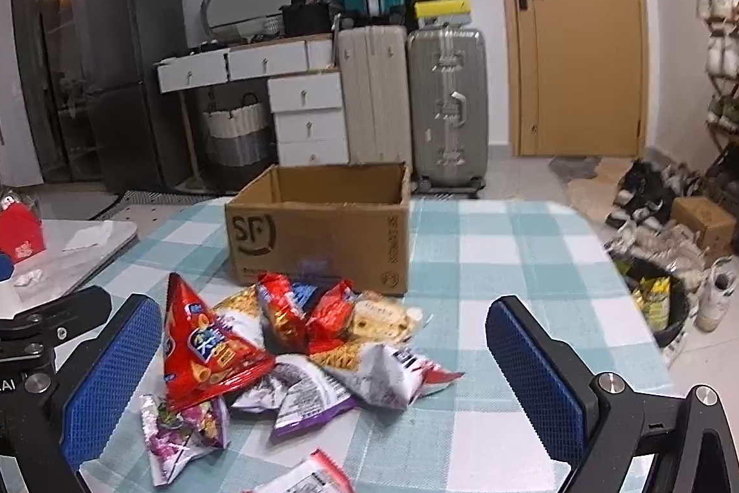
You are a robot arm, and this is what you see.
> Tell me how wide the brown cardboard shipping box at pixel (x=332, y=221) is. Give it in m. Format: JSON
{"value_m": 0.21}
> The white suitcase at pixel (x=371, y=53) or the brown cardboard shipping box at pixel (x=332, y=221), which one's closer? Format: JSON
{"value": "brown cardboard shipping box"}
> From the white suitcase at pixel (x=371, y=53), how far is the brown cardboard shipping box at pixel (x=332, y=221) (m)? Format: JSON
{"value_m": 1.54}
